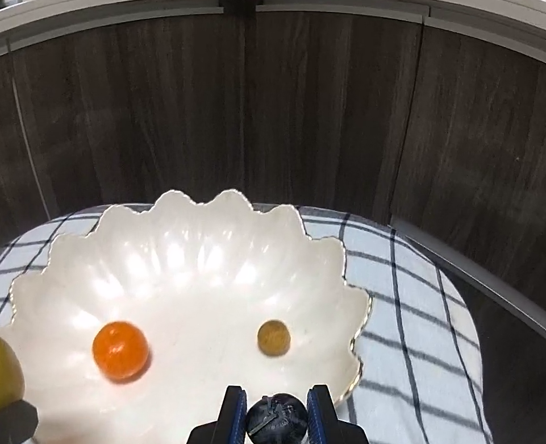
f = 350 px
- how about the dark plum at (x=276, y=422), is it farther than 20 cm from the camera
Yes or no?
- No.
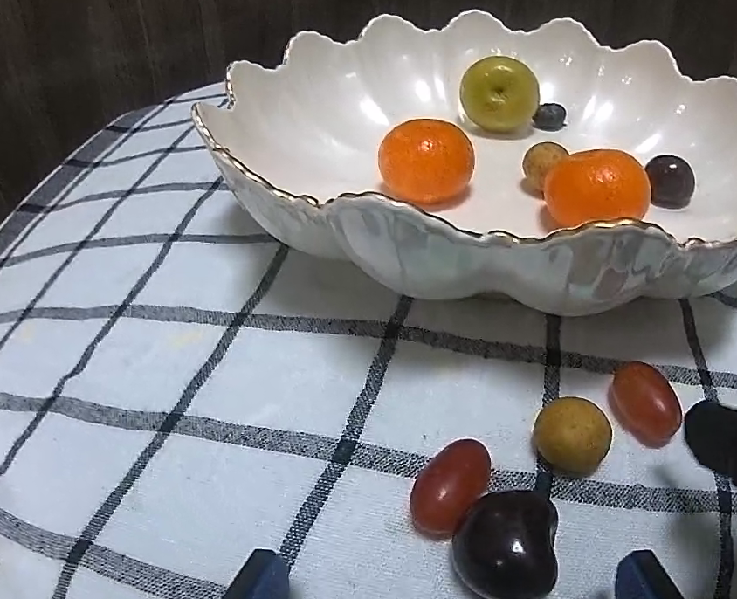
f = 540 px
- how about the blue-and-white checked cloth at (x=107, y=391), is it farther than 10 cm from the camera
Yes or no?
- Yes.
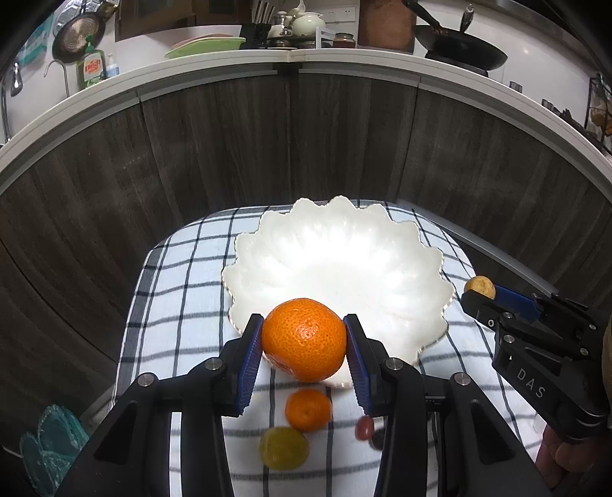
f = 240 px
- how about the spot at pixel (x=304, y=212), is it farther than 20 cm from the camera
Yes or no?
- Yes.
